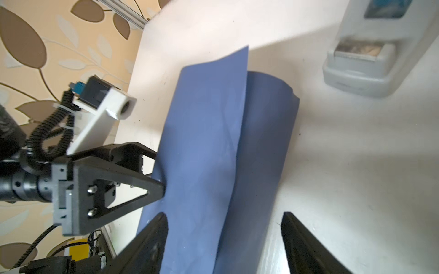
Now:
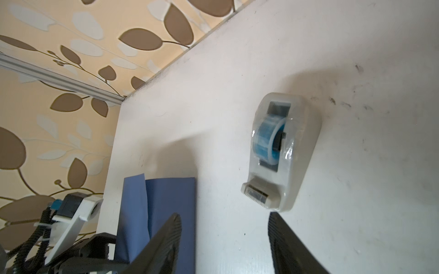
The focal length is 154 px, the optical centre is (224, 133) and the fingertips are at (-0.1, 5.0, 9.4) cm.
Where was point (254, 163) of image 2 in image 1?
[352, 19]
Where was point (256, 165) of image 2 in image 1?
[356, 21]
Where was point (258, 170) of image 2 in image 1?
[360, 28]
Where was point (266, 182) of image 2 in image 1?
[375, 40]
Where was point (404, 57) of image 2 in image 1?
out of view
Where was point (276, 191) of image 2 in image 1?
[397, 43]
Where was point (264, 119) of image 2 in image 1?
out of view
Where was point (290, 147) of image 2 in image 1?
out of view
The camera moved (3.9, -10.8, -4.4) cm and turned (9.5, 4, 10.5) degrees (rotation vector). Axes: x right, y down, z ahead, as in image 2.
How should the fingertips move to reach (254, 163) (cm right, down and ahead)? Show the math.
Same point in image 1: (352, 19)
Lens distortion: small
Without the rotation = (352, 19) rotated by (-9.5, -4, -10.5) degrees = (306, 42)
Parallax in y = 42 - 163 = -121 px
Pixels from centre = 42 - 133 = -91 px
Depth = (focal length * move down - pixels from centre * move ahead) / parallax = (154 * (-10.8) - (-91) * (-4.4)) / (-121) = (-1663.2 - 400.4) / (-121) = -2063.6 / (-121) = 17.1 cm
Right of the camera ~ 3.3 cm
Down from the camera ~ 3.1 cm
Offset = (right, down, depth) - fingertips = (3.3, 3.1, 17.1) - (-0.1, 5.0, 9.4) = (3.4, -1.9, 7.7) cm
Between the fingers? no
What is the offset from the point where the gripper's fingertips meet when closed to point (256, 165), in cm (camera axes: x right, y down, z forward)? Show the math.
Same point in image 1: (356, 21)
Lens distortion: small
Without the rotation = (356, 21) rotated by (-9.5, -4, -10.5) degrees = (310, 43)
Parallax in y = 43 - 165 = -122 px
Pixels from centre = 43 - 133 = -90 px
Depth = (focal length * move down - pixels from centre * move ahead) / parallax = (154 * (-10.8) - (-90) * (-4.4)) / (-122) = (-1663.2 - 396) / (-122) = -2059.2 / (-122) = 16.9 cm
Right of the camera ~ 3.5 cm
Down from the camera ~ 3.3 cm
Offset = (right, down, depth) - fingertips = (3.5, 3.3, 16.9) - (-0.1, 5.0, 9.4) = (3.6, -1.7, 7.5) cm
Between the fingers? no
